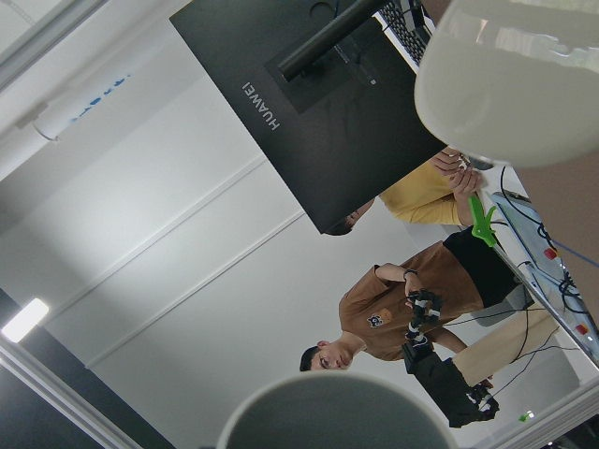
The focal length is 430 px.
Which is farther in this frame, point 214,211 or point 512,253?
point 214,211

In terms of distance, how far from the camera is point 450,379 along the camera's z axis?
5.462ft

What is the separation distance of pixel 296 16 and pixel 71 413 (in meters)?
0.92

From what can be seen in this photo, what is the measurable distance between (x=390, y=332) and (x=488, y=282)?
1.711ft

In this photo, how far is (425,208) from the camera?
1691mm

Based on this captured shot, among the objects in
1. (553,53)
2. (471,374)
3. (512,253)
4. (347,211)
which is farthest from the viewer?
(471,374)

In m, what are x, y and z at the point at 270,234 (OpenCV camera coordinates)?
(-0.192, 0.073, 2.789)

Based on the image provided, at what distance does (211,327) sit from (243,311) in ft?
0.82

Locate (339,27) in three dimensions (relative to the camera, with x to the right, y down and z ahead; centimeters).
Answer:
(6.5, -33.0, 72.9)

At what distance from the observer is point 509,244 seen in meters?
1.49

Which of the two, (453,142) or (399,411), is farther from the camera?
(399,411)

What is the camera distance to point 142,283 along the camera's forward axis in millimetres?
2823

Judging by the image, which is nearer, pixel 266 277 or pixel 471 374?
pixel 471 374

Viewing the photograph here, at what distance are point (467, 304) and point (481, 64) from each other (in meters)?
2.07

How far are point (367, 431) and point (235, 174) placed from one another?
2.56m

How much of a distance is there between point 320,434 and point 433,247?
208.9cm

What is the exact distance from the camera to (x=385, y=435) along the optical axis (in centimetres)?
18.4

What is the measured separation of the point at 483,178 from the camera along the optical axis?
1294mm

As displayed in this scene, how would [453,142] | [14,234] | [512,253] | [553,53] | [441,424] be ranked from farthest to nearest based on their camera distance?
1. [14,234]
2. [512,253]
3. [441,424]
4. [453,142]
5. [553,53]

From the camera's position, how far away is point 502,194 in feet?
3.84

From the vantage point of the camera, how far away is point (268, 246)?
9.220ft

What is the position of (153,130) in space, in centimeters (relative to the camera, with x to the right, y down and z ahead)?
(-88.0, -55.2, 258.1)

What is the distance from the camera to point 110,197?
2.67 metres
